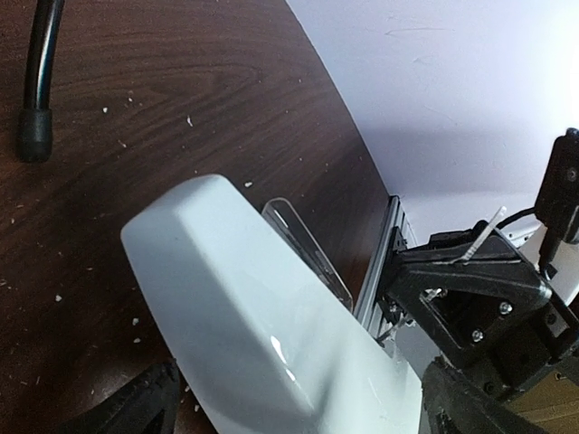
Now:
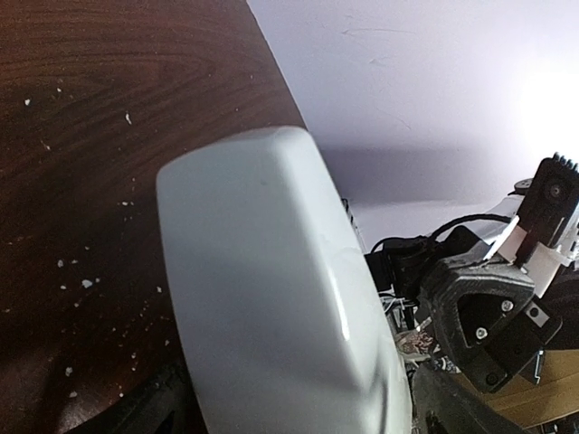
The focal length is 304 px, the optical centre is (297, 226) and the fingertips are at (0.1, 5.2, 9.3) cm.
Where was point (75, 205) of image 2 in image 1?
[148, 191]
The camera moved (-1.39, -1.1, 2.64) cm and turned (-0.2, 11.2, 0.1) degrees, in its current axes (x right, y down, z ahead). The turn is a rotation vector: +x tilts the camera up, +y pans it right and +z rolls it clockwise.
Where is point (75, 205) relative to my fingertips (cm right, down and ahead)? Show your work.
Same point in image 1: (148, 191)
Lens distortion: noticeable, but triangulation still works here
Without the rotation = (148, 191) rotated by (0.2, -11.2, -0.1) degrees = (65, 186)
Shift in y = 186 − 205 = -19 px
Pixels from centre = 186 − 226 = -40 px
Depth = (focal length × move down − pixels from centre × move ahead) ÷ shift = (304 × (-1.1) − (-40) × 2.64) ÷ (-19) = (-334.4 − (-105.6)) ÷ (-19) = -228.8 ÷ (-19) = 12.0 cm
Right of the camera ≈ -10.7 cm
Down from the camera ≈ -1.0 cm
Offset = (right, down, depth) − fingertips = (-10.7, -1.0, 12.0) − (0.1, 5.2, 9.3) = (-10.8, -6.2, 2.7) cm
Between the fingers? no
